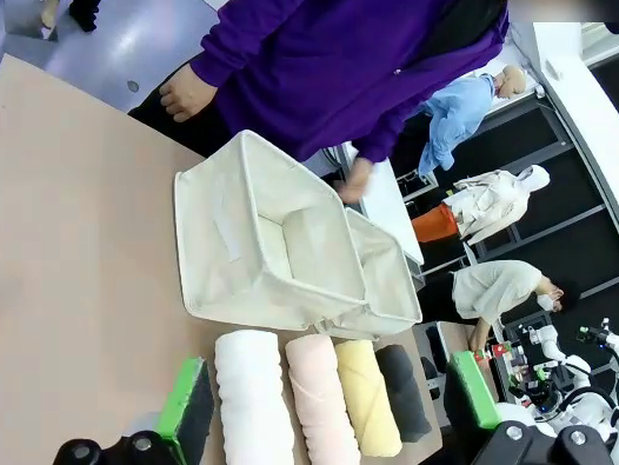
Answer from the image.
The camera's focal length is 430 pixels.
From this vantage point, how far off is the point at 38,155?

40.3 cm.

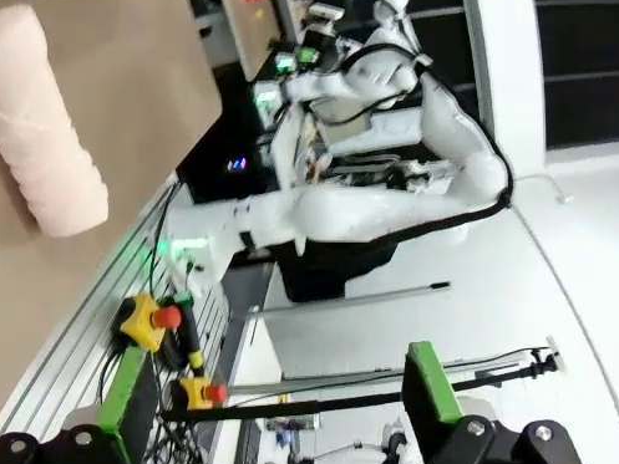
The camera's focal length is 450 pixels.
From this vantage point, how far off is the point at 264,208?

90.9 cm.

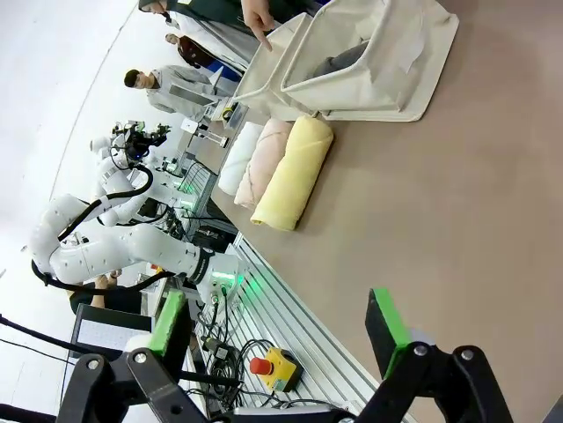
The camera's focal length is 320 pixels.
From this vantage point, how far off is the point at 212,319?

106.8 cm.

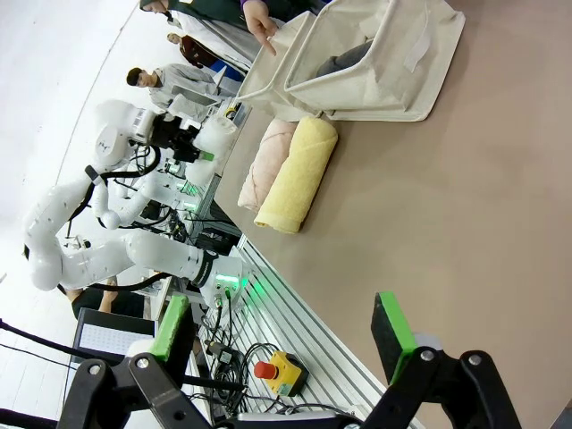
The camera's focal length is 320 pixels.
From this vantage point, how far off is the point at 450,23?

39.5 cm.

